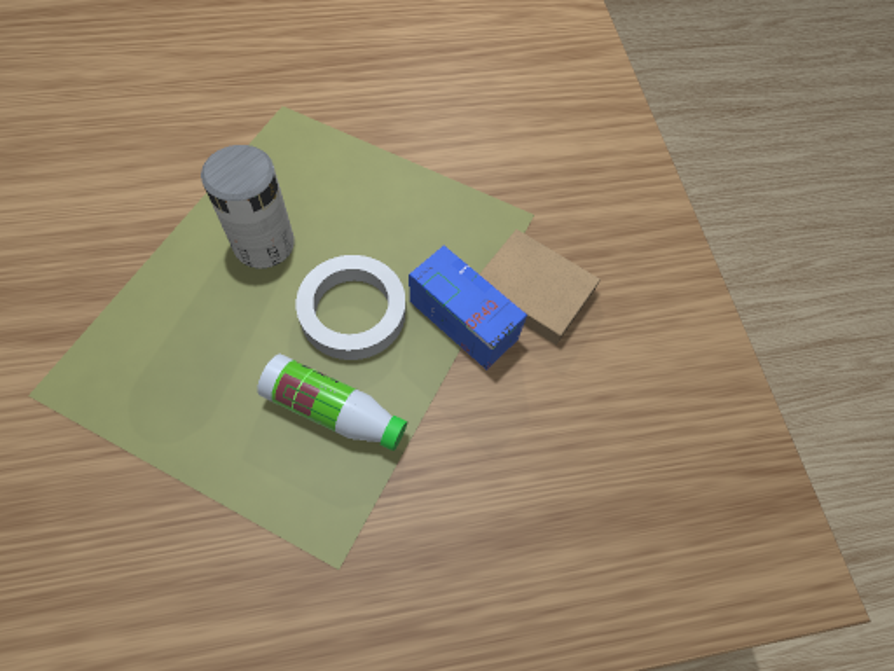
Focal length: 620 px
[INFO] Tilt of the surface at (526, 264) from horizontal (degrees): 0
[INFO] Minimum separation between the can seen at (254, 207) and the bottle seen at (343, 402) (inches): 4.5
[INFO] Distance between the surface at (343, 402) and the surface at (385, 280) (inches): 5.7
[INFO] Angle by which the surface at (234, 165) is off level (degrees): 0
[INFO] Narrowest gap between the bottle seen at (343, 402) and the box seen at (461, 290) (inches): 3.9
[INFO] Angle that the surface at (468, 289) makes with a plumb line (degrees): 90
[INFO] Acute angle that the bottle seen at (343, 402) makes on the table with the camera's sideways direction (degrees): 25
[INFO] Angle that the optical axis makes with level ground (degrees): 64
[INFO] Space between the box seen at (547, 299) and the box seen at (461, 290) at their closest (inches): 0.3
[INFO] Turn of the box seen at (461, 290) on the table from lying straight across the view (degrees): 44
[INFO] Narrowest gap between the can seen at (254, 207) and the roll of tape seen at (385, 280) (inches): 1.6
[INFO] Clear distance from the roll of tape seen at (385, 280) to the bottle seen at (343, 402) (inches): 1.1
